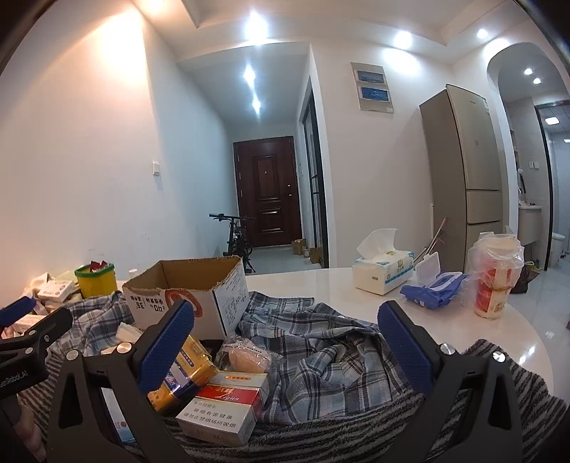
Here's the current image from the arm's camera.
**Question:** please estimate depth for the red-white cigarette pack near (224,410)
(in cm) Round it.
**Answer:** 13 cm

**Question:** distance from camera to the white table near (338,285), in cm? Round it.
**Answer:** 51 cm

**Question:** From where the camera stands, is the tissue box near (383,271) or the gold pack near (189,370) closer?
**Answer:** the gold pack

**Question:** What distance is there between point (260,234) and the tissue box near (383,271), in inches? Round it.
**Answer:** 157 in

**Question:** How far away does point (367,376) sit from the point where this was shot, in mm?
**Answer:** 183 mm

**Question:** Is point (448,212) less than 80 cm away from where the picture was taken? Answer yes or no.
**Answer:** no

